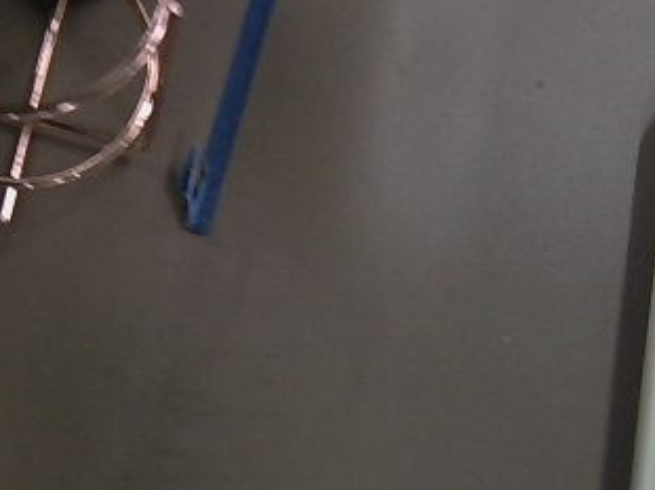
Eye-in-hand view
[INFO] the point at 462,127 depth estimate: 41 centimetres
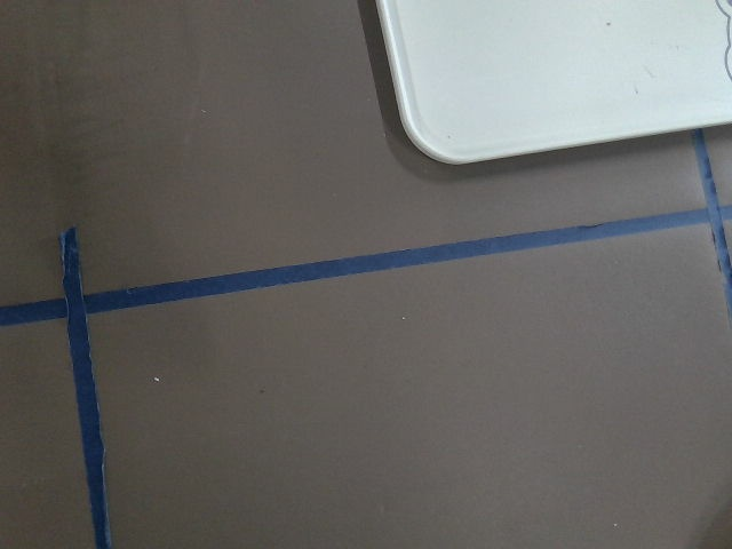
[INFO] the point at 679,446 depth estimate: 34 centimetres
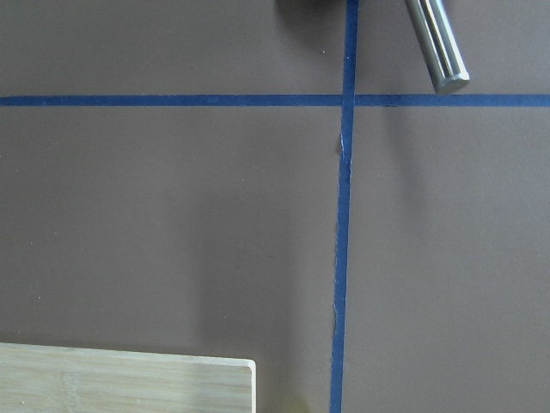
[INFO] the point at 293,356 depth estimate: 35 centimetres
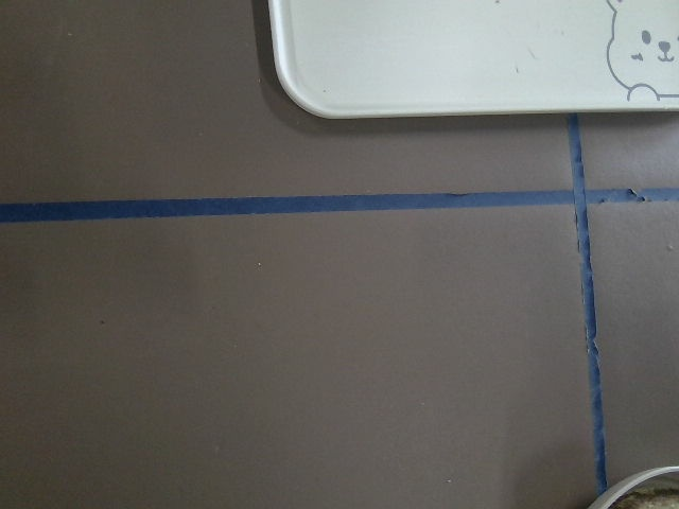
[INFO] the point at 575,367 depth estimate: 35 centimetres
